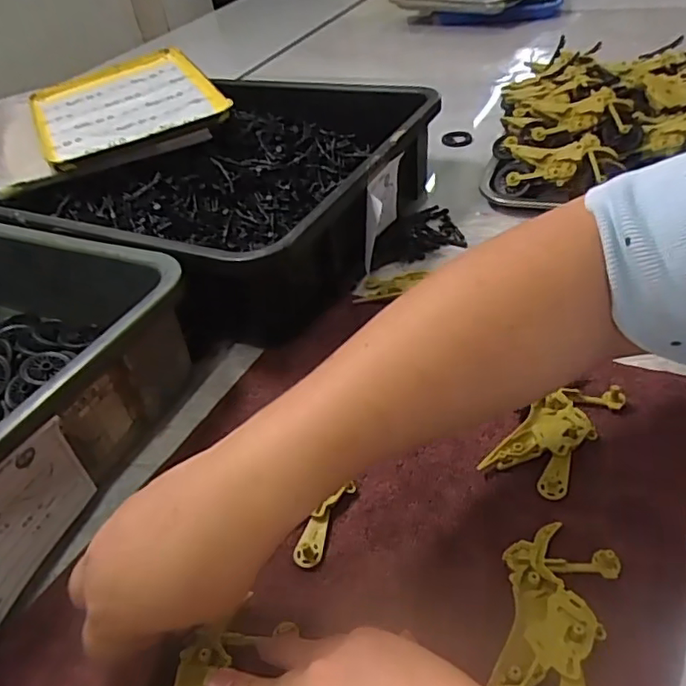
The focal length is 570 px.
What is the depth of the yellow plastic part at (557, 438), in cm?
36.3
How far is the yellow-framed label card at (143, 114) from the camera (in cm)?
68.2
